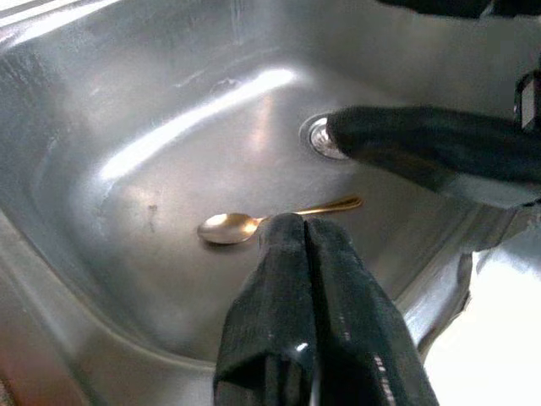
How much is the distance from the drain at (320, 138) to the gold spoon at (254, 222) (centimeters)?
approx. 18 cm
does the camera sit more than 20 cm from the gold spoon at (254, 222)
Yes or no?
yes
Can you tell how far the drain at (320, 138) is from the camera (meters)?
approx. 0.50 m
